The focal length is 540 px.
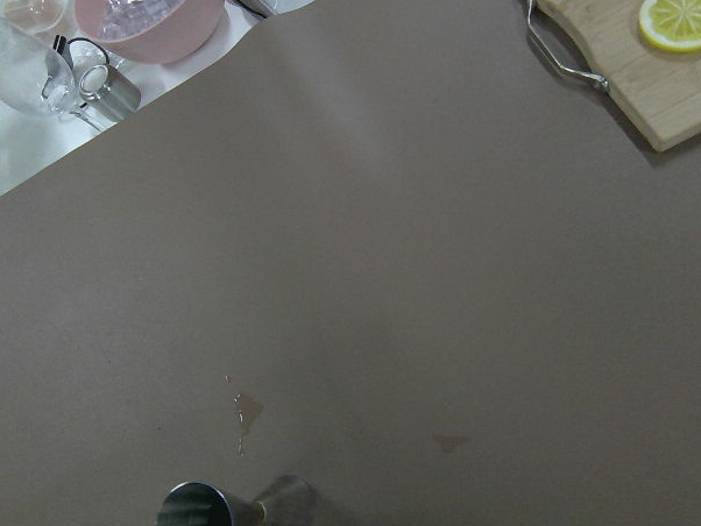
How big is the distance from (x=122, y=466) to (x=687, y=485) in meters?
0.399

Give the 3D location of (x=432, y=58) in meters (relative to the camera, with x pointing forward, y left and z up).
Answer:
(0.461, -0.070, 0.174)

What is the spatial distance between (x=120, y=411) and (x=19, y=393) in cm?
11.8

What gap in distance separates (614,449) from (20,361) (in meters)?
0.501

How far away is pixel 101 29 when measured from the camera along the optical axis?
0.674m

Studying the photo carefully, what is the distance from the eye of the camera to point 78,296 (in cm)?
50.6

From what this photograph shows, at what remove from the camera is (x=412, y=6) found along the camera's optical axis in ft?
1.595

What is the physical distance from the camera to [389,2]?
49.7cm

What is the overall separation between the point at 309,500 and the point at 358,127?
298mm

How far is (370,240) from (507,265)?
10.6cm

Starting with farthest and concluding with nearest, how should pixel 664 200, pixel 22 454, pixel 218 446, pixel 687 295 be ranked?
pixel 22 454 → pixel 218 446 → pixel 664 200 → pixel 687 295

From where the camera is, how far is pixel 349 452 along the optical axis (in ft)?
1.245

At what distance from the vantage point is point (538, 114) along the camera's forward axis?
41.3 cm

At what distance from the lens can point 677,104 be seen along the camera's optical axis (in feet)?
1.189

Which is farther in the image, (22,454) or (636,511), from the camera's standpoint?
(22,454)

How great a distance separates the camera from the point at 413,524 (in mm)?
351

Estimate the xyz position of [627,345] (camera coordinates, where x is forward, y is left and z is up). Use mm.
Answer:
(343, -176, -52)

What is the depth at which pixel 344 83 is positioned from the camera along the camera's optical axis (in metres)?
0.484

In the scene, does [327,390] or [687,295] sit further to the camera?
[327,390]

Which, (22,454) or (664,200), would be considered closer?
(664,200)

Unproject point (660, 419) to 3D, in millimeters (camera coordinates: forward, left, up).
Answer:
(324, -187, -94)

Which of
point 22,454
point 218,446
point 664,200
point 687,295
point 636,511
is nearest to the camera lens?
point 636,511

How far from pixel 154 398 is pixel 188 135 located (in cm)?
24.8
